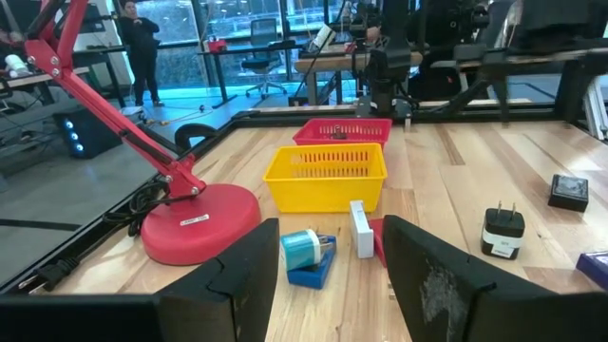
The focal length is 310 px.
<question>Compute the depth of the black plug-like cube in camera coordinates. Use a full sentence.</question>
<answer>In camera coordinates, the black plug-like cube has a depth of 29.3 centimetres.</answer>
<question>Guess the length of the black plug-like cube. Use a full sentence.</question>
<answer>Along its longest axis, the black plug-like cube measures 4.8 centimetres.</answer>
